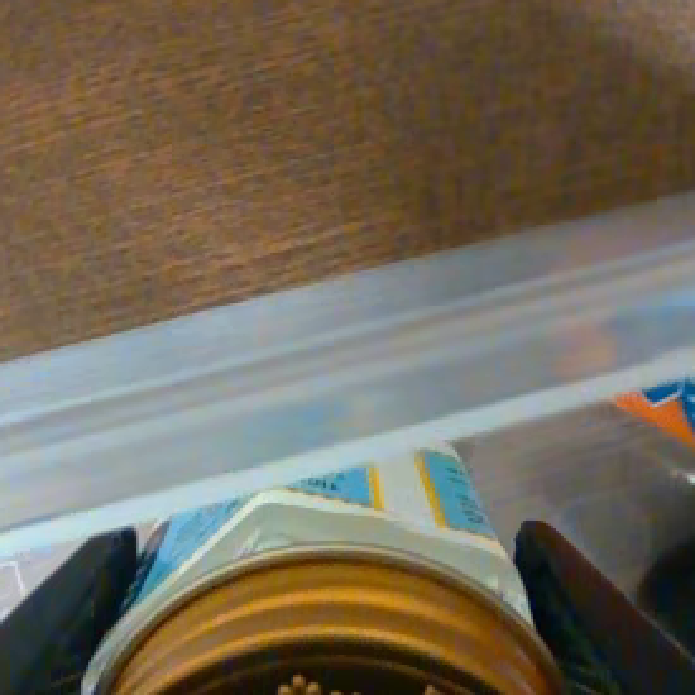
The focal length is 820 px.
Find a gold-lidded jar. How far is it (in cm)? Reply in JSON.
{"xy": [324, 638], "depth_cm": 6.4}
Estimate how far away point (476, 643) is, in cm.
6.7
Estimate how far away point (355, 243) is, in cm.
14.4
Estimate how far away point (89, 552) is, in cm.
8.5
